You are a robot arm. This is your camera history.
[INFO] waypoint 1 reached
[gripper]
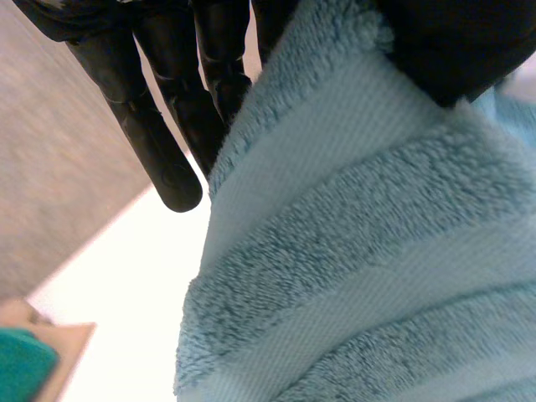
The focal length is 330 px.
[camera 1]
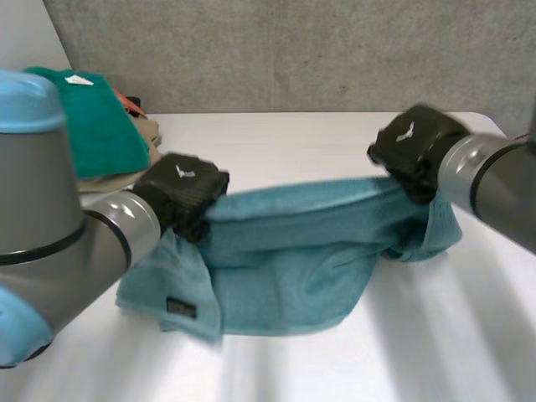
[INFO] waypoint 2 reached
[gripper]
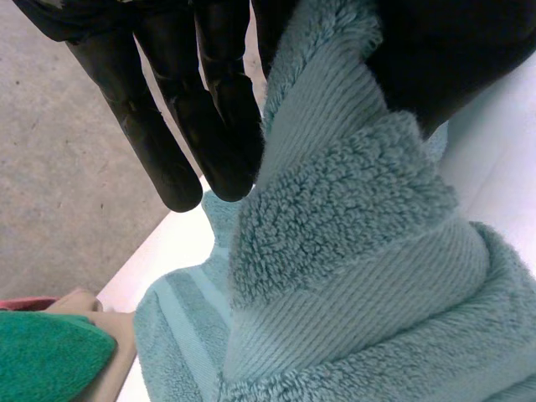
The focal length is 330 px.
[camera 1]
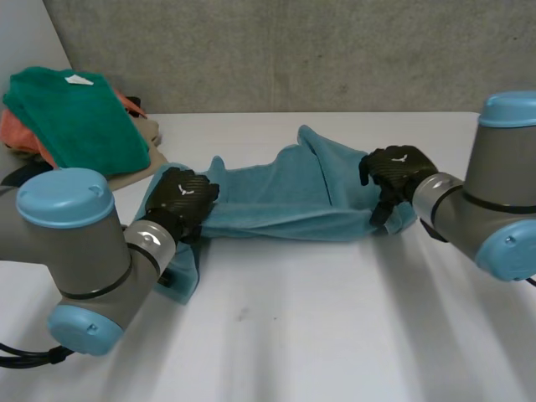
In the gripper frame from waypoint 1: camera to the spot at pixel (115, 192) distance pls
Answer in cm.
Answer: Looks like 67.1 centimeters.
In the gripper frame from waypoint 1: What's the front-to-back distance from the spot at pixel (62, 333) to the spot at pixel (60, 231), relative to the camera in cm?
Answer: 22.6 centimeters.
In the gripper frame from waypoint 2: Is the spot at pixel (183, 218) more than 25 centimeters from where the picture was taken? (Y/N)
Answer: Y.
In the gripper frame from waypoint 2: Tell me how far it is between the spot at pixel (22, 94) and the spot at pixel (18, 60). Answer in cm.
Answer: Around 5.2 centimeters.
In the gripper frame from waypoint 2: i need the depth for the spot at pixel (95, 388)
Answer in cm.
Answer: It's roughly 29.6 centimeters from the lens.
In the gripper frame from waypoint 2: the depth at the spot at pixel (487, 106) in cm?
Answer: The camera is 23.7 centimeters from the spot at pixel (487, 106).
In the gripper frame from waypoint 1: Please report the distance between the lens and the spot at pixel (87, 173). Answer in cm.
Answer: The spot at pixel (87, 173) sits about 63.2 centimeters away.
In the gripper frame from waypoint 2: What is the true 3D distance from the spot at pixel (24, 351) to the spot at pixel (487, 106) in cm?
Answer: Roughly 41.9 centimeters.
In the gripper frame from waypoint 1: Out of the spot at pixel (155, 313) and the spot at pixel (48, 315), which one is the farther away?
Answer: The spot at pixel (48, 315).
